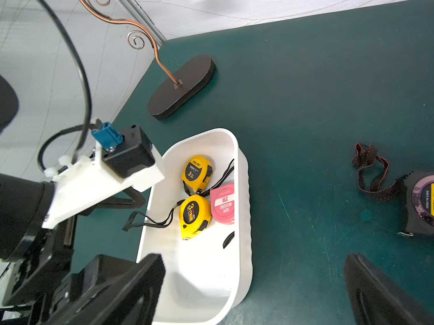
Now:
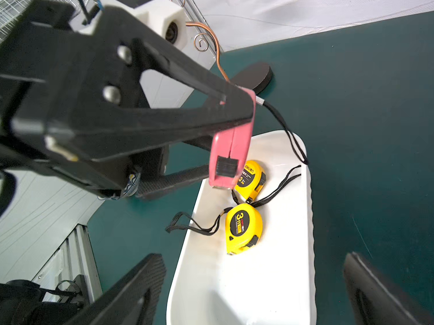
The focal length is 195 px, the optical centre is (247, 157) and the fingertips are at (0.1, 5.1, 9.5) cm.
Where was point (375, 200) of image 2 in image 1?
[294, 177]
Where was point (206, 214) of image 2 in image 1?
[160, 210]
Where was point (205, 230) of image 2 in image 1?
[160, 223]
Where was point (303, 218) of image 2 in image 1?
[236, 202]
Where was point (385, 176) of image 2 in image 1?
[301, 158]
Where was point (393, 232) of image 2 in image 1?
[305, 200]
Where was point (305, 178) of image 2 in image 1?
[236, 170]
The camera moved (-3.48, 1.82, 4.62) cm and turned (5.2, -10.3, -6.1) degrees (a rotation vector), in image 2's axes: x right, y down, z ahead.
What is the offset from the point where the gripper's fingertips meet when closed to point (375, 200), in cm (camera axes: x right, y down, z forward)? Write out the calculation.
Match in image 1: (294, 177)
Lens distortion: small
With the camera's turn undone = (294, 177) rotated by (-5.2, 10.3, 6.1) degrees = (331, 204)
Disparity in x = 331 - 375 = -44 px
Pixels from centre = 331 - 247 = 84 px
Depth = (focal length * move right - pixels from centre * move ahead) / disparity = (195 * (-3.48) - 84 * 4.62) / (-44) = (-678.6 - 388.08) / (-44) = -1066.68 / (-44) = 24.2 cm
Right of the camera: about 15.9 cm
Down from the camera: about 5.1 cm
Offset = (right, down, depth) - fingertips = (15.9, 5.1, 24.2) - (0.1, 5.1, 9.5) = (15.8, 0.0, 14.7) cm
Would the fingertips close on that exact spot? no
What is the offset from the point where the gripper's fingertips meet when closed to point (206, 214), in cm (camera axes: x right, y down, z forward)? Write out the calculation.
Match in image 1: (160, 210)
Lens distortion: small
With the camera's turn undone = (160, 210) rotated by (-5.2, 10.3, 6.1) degrees = (192, 218)
Disparity in x = 192 - 206 = -14 px
Pixels from centre = 192 - 247 = -55 px
Depth = (focal length * move right - pixels from centre * move ahead) / disparity = (195 * (-3.48) - (-55) * 4.62) / (-14) = (-678.6 - (-254.1)) / (-14) = -424.5 / (-14) = 30.3 cm
Right of the camera: about -6.4 cm
Down from the camera: about 8.5 cm
Offset = (right, down, depth) - fingertips = (-6.4, 8.5, 30.3) - (0.1, 5.1, 9.5) = (-6.5, 3.4, 20.8) cm
Would the fingertips close on that exact spot? no
